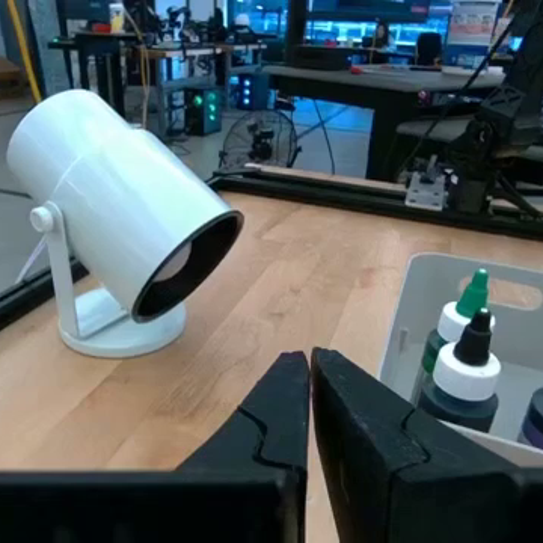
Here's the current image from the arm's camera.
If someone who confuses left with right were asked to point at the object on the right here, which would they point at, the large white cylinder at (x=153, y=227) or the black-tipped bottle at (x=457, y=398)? the large white cylinder
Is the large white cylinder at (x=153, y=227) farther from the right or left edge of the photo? right
